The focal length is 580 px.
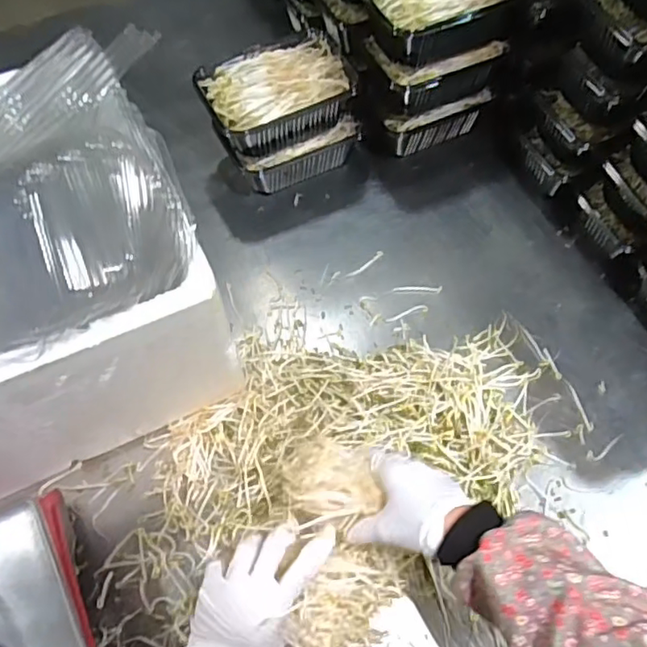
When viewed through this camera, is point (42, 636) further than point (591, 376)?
No

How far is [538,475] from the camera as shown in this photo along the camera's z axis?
622mm

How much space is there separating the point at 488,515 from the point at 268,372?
0.314 metres

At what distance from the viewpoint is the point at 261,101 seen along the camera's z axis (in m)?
0.717

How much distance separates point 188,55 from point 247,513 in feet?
2.485

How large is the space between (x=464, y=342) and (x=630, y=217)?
25.4 cm

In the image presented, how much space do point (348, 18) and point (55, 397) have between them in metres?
0.604

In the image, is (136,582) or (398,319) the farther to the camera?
(398,319)

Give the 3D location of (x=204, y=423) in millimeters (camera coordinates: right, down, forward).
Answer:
(-131, 112, 641)

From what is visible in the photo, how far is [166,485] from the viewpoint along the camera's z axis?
0.618 metres

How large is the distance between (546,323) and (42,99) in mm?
573

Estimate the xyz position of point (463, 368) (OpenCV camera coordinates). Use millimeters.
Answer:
(165, 54, 676)

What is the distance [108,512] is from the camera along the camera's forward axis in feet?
2.010

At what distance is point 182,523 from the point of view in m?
0.600

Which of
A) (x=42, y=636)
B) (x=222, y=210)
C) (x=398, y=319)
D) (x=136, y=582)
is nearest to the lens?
(x=42, y=636)

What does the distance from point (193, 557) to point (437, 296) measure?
416mm

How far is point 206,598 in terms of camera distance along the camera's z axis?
0.482 meters

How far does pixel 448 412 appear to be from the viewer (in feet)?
2.099

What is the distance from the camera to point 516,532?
0.414 metres

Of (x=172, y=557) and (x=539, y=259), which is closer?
(x=172, y=557)

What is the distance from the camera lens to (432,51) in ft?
2.372

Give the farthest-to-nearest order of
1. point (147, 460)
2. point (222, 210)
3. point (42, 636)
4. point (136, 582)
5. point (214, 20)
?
point (214, 20) > point (222, 210) > point (147, 460) > point (136, 582) > point (42, 636)

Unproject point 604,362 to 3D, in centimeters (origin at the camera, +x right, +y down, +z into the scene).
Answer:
(34.0, 4.9, 68.9)
